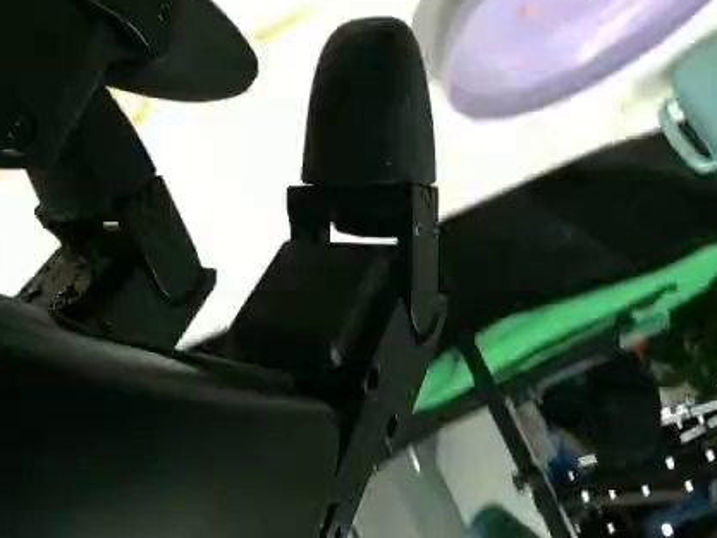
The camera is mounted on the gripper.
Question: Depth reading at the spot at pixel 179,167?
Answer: 35.3 cm

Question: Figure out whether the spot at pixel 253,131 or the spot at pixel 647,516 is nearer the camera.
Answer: The spot at pixel 253,131

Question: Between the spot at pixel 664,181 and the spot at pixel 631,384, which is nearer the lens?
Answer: The spot at pixel 664,181

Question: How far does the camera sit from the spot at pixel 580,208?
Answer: 87.6 cm

